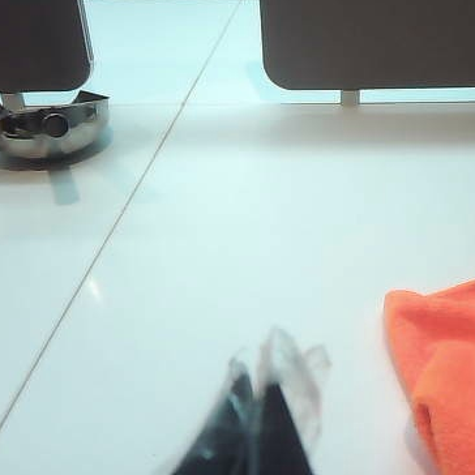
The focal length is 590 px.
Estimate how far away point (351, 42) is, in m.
0.673
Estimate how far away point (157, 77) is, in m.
0.834
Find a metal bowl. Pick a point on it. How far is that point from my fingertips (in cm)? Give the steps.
Where the fingertips would meet: at (254, 400), depth ≈ 9.5 cm
Metal bowl: at (54, 132), depth ≈ 55.2 cm
Forward = object depth − fingertip depth = 55.2 − 9.5 = 45.7 cm
Right of the fingertips ≈ -23.1 cm
Down from the fingertips ≈ -6.7 cm
Total distance = √(forward² + right² + down²) = √(45.7² + (-23.1)² + (-6.7)²) = 51.6 cm
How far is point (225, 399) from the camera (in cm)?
31.1
